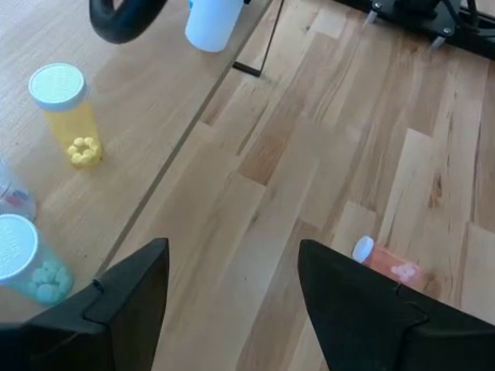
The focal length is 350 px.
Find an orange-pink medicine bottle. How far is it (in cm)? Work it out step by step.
Position in the image: (372, 255)
Edge pixels: (355, 244), (419, 282)
Apparent size = sqrt((419 - 355)^2 + (282 - 244)^2) = 74 px
Actual size: about 7.7 cm
Depth = focal length * actual size / apparent size = 350 * 7.7 / 74 = 36.4 cm
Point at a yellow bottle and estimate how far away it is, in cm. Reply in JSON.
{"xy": [58, 87], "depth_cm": 16.7}
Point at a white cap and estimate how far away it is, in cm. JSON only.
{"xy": [0, 252], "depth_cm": 12.9}
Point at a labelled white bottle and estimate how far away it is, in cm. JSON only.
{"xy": [218, 17], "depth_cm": 24.8}
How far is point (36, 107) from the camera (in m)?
0.234
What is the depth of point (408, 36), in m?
0.532
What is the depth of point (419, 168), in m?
0.421
